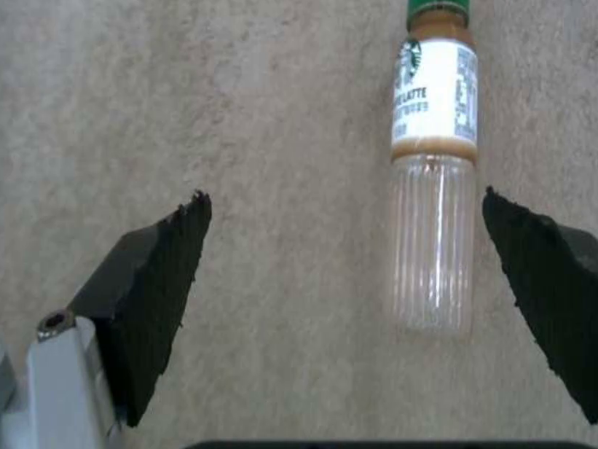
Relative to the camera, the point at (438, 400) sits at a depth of 231 mm.
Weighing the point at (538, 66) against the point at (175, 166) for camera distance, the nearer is the point at (538, 66).
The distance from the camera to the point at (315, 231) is 268 mm.
